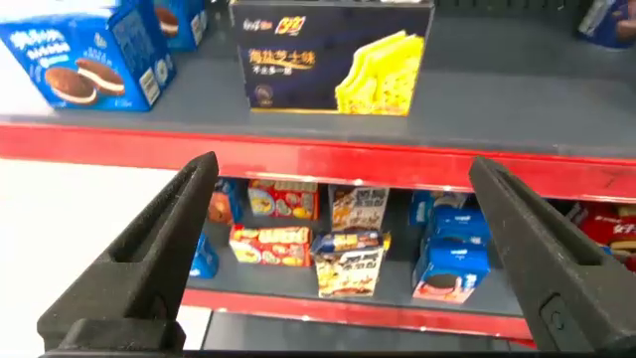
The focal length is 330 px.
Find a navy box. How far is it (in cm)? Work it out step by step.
Pixel: (333, 55)
Opposite edges: (240, 55), (421, 59)
Size in pixels = √((421 − 240)² + (59 − 55)²) = 181 px
Physical size ≈ 15.5 cm
Distance from the camera = focal length × physical size ÷ size in pixels = 330 × 15.5 ÷ 181 = 28.3 cm
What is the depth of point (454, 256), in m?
0.54
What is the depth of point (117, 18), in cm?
26.8
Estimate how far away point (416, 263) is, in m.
0.65
